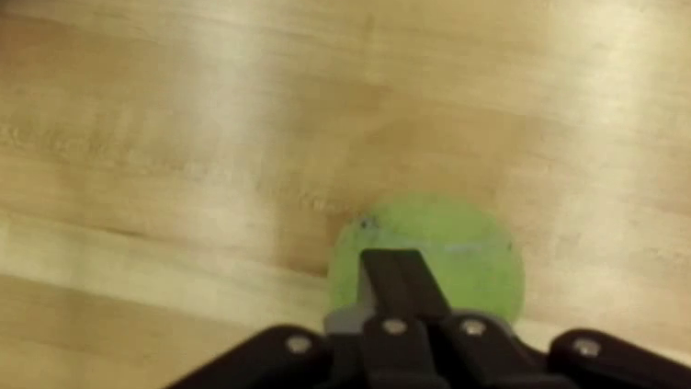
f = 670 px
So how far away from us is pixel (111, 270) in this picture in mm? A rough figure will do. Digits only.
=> 261
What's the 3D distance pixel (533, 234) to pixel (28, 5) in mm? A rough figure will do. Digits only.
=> 214
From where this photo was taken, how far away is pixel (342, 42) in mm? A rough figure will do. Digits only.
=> 259
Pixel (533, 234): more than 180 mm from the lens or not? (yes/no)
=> Yes.
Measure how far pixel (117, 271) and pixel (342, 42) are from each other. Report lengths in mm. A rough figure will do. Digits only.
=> 126
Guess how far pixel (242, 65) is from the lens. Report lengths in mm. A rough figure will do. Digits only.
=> 258
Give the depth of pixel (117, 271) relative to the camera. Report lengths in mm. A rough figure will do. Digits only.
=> 261
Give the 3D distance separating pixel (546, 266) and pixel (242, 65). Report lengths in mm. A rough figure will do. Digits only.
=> 140
